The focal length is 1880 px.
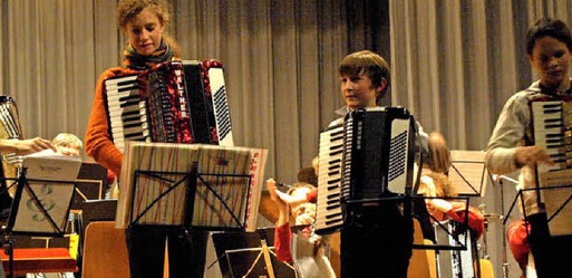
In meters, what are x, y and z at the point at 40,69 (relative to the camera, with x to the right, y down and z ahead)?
(-2.33, -0.66, 17.83)

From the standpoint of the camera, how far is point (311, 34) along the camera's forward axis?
62.1 ft

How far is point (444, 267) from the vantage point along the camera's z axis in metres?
12.4

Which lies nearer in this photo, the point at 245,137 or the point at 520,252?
the point at 520,252

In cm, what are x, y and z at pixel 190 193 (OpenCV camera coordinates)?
(-38, 22, 752)

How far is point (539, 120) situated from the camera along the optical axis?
811 cm

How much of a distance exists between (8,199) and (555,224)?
2487 mm

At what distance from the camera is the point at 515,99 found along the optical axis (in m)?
8.40

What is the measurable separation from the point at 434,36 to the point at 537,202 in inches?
323

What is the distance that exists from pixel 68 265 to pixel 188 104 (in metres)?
2.88

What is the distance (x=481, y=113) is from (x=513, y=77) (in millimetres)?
428

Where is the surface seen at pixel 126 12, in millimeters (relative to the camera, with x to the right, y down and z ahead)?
(-704, -557, 8288)

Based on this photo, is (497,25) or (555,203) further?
(497,25)

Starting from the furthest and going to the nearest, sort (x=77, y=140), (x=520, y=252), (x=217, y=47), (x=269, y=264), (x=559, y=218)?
(x=217, y=47)
(x=77, y=140)
(x=269, y=264)
(x=520, y=252)
(x=559, y=218)

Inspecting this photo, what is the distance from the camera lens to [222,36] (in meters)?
18.6

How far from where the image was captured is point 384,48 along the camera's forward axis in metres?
19.1

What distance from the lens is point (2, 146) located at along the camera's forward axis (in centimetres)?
813

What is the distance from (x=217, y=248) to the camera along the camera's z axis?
40.2ft

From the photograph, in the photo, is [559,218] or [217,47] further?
[217,47]

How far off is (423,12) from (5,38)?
13.7ft

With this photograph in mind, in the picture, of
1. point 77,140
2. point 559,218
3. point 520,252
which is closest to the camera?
point 559,218

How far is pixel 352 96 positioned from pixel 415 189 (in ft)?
2.21

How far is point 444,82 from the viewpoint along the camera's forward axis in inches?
642
